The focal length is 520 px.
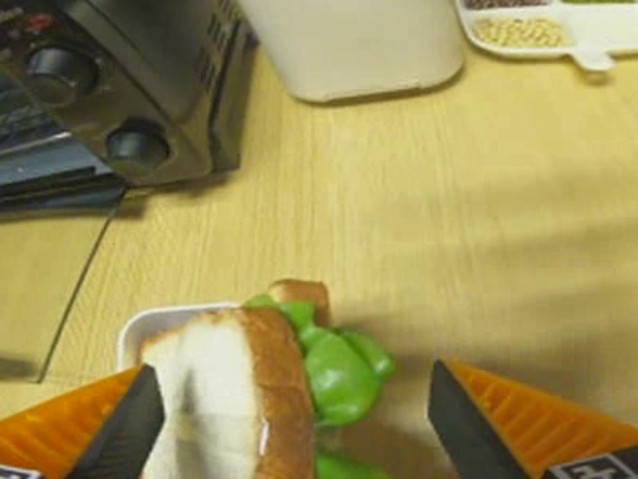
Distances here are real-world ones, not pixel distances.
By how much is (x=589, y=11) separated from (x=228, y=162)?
0.253m

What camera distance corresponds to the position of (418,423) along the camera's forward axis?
20.4cm

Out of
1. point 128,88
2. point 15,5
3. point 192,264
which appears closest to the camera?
point 15,5

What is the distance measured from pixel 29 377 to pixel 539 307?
0.287m

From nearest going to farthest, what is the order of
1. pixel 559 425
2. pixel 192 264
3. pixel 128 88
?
pixel 559 425 < pixel 128 88 < pixel 192 264

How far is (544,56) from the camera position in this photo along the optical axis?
267mm

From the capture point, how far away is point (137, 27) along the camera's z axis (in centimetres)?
22.5

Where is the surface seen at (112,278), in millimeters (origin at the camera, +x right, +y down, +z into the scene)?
(-123, 29, 296)

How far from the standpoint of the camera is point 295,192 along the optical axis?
28.4cm

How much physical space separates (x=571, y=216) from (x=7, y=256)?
369 mm

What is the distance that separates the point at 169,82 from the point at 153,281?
4.99 inches

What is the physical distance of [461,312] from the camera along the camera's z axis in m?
0.224

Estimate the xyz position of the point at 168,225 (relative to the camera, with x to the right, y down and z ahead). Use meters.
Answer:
(-0.090, -0.008, 0.303)

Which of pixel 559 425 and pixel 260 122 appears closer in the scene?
pixel 559 425

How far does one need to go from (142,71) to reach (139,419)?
0.177 metres

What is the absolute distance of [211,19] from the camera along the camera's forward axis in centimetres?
31.4

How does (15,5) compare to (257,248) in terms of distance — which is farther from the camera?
(257,248)

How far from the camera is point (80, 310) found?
0.293 metres

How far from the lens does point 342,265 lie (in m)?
0.253

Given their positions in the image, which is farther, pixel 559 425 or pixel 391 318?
pixel 391 318

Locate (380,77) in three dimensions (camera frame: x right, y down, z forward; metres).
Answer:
(0.036, -0.105, 0.281)

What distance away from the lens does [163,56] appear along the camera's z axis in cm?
24.3

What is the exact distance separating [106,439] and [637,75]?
31.3 centimetres
